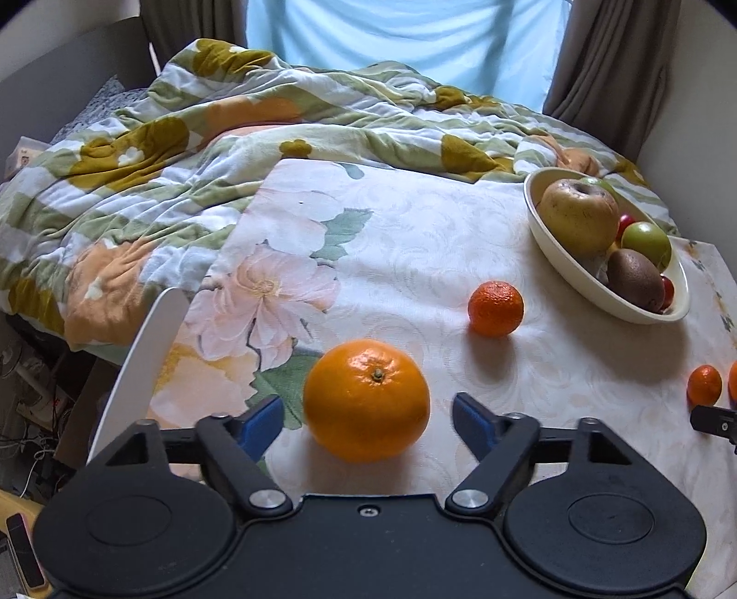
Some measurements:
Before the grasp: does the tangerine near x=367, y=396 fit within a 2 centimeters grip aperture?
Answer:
No
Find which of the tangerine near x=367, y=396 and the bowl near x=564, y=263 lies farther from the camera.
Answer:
The bowl
